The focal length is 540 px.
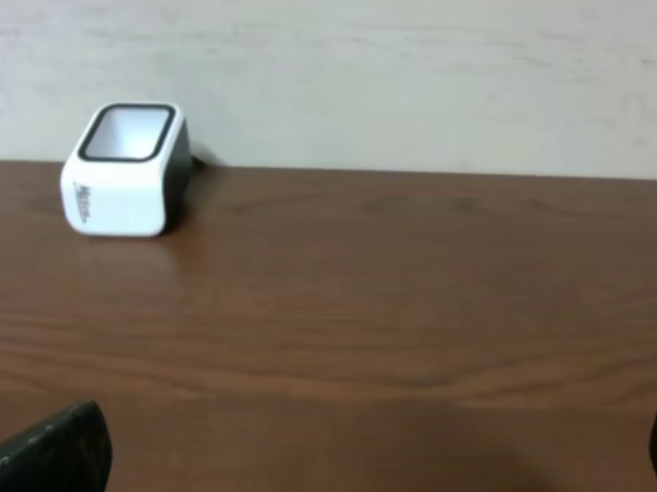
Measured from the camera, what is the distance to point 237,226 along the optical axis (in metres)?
0.495

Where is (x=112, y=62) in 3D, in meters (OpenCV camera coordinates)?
(-0.217, -0.186, 0.564)

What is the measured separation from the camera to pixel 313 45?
1.756 ft

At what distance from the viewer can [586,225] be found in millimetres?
481

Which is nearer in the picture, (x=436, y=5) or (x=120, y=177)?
(x=120, y=177)

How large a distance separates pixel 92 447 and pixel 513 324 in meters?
0.320

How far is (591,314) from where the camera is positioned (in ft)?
1.209

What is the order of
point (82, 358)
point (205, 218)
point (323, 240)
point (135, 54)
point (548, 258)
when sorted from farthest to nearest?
point (135, 54) > point (205, 218) > point (323, 240) > point (548, 258) > point (82, 358)

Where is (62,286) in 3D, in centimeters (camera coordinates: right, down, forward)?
(-20.0, 3.1, 42.2)

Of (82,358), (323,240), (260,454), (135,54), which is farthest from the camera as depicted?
(135,54)

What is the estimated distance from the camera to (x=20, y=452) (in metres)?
0.077

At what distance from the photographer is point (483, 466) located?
0.881 ft

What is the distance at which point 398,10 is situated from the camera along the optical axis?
511mm

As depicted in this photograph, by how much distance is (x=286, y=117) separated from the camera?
0.574 m

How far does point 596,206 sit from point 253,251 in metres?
0.332

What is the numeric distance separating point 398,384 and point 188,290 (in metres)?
0.180

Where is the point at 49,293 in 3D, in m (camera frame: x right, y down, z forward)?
(-0.205, 0.035, 0.414)

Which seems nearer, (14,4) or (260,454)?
(260,454)

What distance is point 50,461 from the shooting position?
80 millimetres

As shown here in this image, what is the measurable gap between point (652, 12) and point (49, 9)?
58.0cm

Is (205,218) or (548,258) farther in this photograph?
(205,218)

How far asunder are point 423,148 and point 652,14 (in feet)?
0.826

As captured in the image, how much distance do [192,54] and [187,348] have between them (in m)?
0.326
